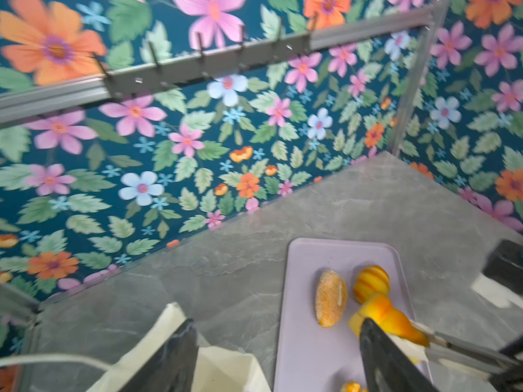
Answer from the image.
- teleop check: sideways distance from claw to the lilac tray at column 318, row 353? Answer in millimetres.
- 78mm to the right.
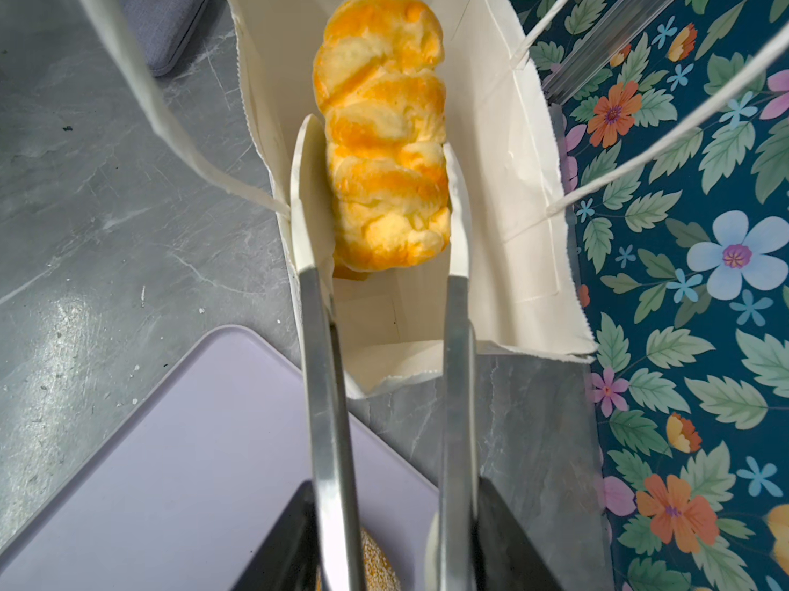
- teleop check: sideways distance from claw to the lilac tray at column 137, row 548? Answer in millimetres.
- 208mm to the left.
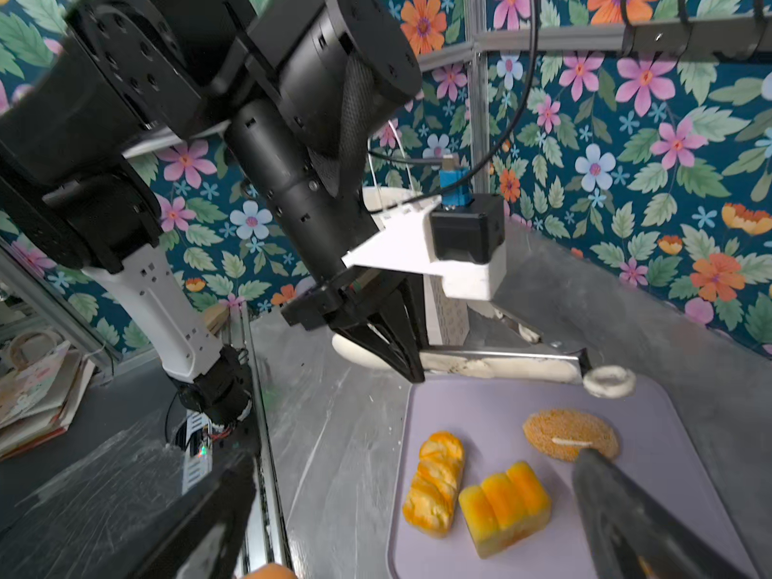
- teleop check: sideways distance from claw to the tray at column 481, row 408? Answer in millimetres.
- 113mm to the right.
